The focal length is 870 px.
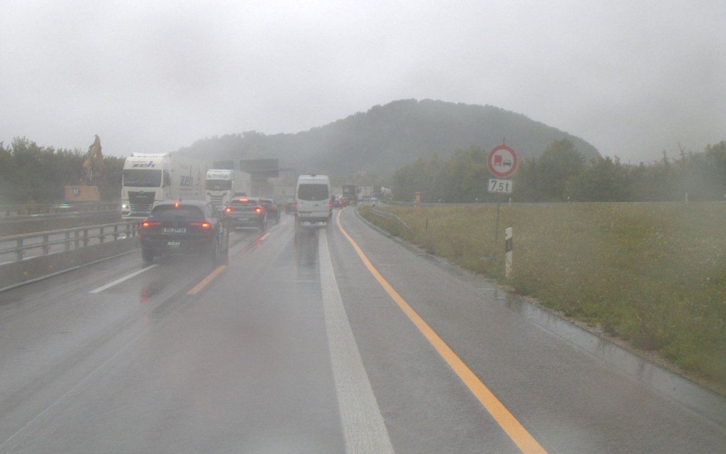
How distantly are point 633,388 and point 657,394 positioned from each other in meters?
0.25

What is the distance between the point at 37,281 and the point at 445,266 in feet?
31.0

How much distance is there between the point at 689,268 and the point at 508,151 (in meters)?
4.79

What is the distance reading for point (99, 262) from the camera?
59.8ft

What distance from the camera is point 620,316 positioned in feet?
39.6

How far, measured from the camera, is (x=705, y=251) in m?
24.7

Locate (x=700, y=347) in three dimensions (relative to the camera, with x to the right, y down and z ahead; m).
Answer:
(3.45, 1.17, 9.10)

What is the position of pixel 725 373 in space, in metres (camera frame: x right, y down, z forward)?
(3.37, 1.29, 8.30)

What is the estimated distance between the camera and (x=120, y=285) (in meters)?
15.2

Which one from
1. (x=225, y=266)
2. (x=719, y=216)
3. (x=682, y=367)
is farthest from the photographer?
(x=719, y=216)

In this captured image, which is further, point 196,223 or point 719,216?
point 719,216

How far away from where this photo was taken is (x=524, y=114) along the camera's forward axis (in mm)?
20525

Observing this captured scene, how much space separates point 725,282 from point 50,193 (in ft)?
42.1

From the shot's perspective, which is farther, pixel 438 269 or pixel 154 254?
pixel 438 269

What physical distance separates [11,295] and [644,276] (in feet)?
44.7

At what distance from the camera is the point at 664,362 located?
923cm

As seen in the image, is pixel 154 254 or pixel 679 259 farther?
pixel 679 259

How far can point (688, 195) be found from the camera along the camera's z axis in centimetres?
6762

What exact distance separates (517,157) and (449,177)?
1.63 metres

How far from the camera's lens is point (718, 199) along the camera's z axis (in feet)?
252

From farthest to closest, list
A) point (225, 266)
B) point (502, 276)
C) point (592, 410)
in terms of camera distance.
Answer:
point (225, 266) > point (502, 276) > point (592, 410)

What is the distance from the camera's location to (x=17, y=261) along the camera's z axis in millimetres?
15029

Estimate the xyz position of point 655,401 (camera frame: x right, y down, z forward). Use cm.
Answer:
(233, 132, 710)
